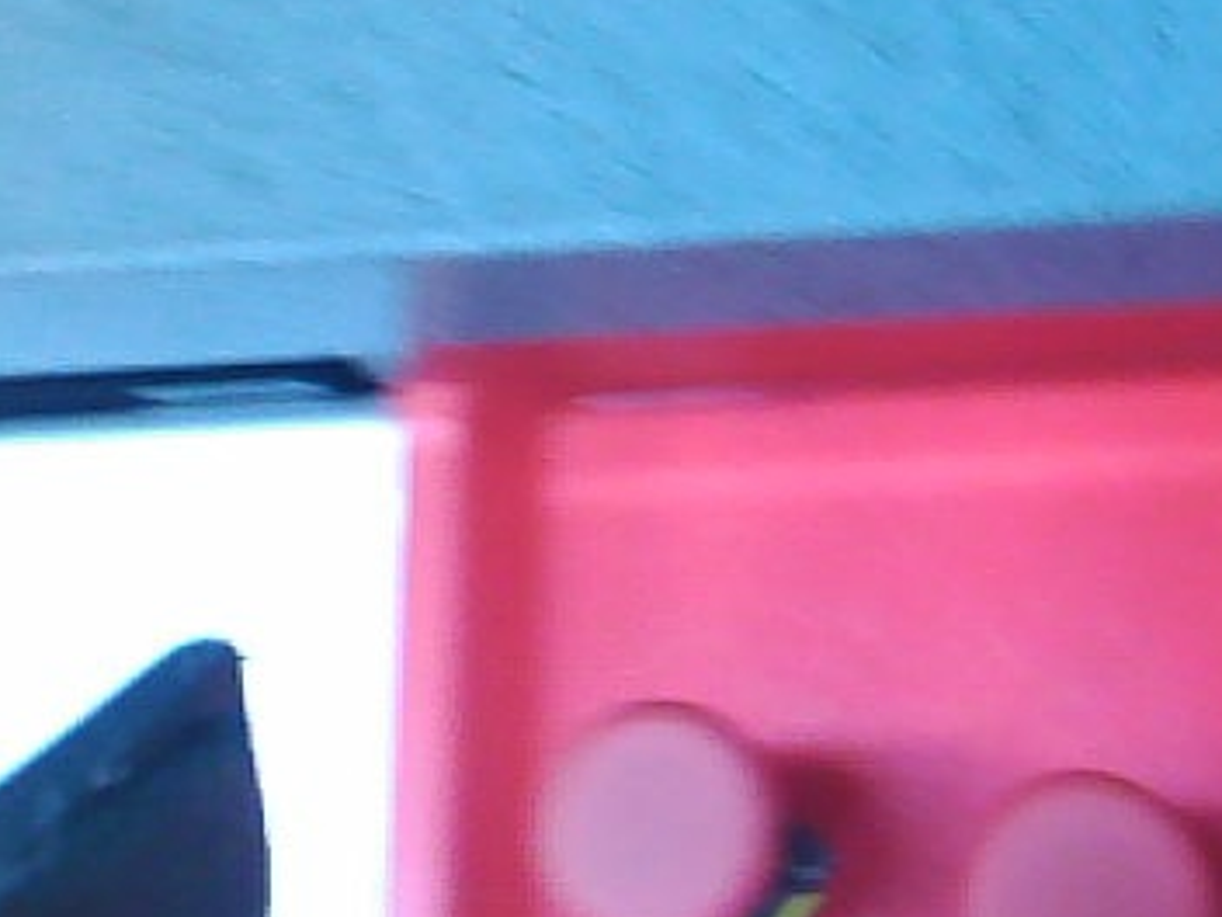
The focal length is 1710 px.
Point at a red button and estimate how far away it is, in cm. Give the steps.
Location: (1091, 897)
Edge pixels: (970, 904), (1216, 904)
Apparent size = 1216 - 970 = 246 px
Actual size ≈ 3.6 cm
Distance = focal length · actual size / apparent size = 1710 · 3.6 / 246 = 25.0 cm
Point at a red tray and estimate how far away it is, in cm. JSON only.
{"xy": [952, 557], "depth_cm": 35.3}
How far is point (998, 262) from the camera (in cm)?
29.6
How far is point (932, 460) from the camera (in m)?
0.36
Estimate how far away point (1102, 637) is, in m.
0.34
